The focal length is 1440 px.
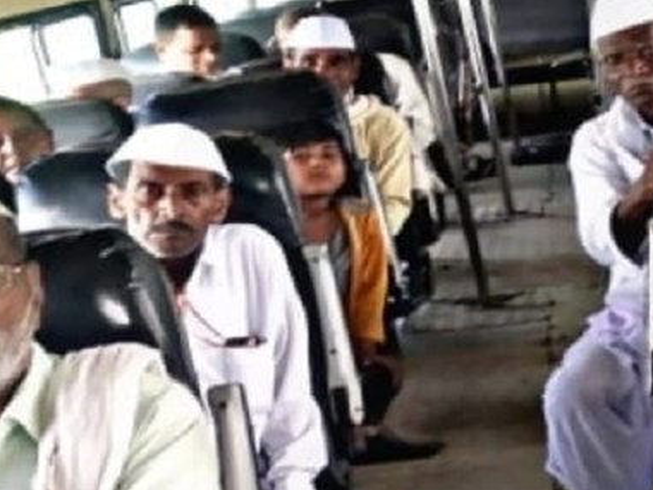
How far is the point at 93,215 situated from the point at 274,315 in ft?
2.48

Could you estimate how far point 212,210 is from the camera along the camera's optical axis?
3.26 metres

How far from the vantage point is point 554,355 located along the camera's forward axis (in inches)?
219

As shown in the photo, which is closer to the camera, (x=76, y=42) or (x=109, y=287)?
(x=109, y=287)

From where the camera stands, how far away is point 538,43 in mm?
12437

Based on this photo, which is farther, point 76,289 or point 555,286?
point 555,286

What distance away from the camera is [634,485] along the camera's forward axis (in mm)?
3610

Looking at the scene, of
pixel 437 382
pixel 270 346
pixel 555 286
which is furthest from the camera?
pixel 555 286

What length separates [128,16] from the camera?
949cm

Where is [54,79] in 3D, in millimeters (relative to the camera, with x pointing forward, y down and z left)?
(6560, -720, 1187)

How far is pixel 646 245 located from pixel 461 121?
6.89 m

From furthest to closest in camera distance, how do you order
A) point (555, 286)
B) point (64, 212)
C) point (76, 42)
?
point (76, 42), point (555, 286), point (64, 212)

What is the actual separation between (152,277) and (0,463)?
0.51 metres

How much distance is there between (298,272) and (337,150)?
108 cm

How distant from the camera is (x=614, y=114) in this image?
379 cm

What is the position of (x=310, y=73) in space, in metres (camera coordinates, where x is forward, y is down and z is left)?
(4.83, -0.57, 0.05)

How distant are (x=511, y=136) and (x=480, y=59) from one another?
326cm

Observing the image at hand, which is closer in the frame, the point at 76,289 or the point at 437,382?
the point at 76,289

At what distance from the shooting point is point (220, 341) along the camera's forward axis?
311 centimetres

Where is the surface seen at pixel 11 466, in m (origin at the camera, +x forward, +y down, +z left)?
(1.93, 0.29, 0.41)

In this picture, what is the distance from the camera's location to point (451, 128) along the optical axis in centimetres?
662

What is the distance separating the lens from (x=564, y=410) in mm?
3599

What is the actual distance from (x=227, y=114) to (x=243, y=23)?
4.26 metres
